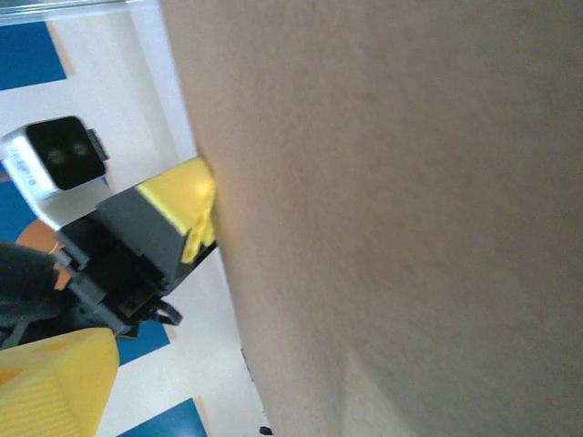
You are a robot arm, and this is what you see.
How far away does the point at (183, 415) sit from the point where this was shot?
Somewhere near 70.3 centimeters.
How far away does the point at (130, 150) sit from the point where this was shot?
Somewhere near 66.3 centimeters.
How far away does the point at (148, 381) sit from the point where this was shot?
Somewhere near 67.9 centimeters.
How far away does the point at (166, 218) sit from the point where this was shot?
Somewhere near 18.1 centimeters.
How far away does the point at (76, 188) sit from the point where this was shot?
Somewhere near 22.6 centimeters.
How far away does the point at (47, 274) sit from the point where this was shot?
Somewhere near 24.8 centimeters.
